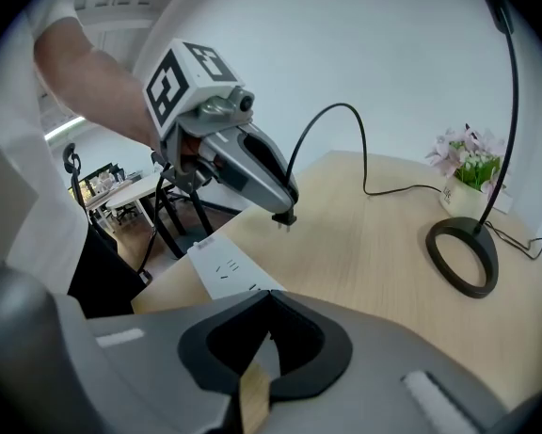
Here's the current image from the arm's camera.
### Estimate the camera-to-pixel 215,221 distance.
About 168.1 cm.

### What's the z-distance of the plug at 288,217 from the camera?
The camera is 14.2 cm from the plug at 288,217.

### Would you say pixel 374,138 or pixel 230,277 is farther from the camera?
Pixel 374,138 is further away.

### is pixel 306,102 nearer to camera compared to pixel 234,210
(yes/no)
yes

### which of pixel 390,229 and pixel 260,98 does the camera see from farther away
Pixel 260,98 is more distant.

